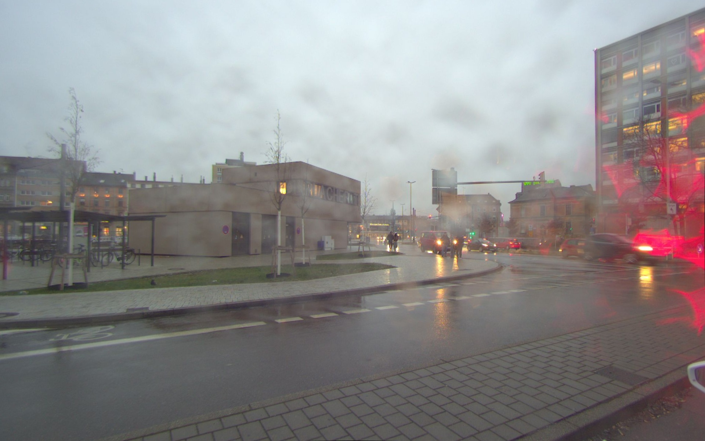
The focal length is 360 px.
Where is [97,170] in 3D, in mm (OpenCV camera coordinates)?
(-8142, -1588, 11406)

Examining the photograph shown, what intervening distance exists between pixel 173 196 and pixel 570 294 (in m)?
24.0

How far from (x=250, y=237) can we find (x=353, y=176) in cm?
1831

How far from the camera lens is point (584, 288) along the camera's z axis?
927 cm

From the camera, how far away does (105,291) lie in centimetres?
951

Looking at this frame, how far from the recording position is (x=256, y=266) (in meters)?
18.3

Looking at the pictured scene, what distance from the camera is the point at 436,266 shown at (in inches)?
617

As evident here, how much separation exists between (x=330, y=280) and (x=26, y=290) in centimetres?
840

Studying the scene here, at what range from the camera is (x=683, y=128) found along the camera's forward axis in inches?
407

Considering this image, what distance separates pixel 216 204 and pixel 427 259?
13545mm

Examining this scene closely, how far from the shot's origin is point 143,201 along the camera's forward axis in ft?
84.9

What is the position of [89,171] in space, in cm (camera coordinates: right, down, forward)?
(-833, -156, 1133)

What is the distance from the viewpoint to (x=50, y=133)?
1076 cm

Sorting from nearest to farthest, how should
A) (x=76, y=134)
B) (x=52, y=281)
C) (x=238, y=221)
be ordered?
(x=76, y=134)
(x=52, y=281)
(x=238, y=221)

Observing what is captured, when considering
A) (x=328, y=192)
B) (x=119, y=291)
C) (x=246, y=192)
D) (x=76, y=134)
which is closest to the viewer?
(x=119, y=291)

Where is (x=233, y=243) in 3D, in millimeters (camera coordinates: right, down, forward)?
(-8270, 1318, 24497)

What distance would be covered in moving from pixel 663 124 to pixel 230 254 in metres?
21.7

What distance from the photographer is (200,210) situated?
23.6 meters

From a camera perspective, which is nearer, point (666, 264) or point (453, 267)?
point (453, 267)

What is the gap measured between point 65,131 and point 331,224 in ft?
86.9

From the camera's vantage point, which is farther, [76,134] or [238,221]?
[238,221]

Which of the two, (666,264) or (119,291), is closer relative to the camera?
(119,291)

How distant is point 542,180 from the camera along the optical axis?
92.6 feet
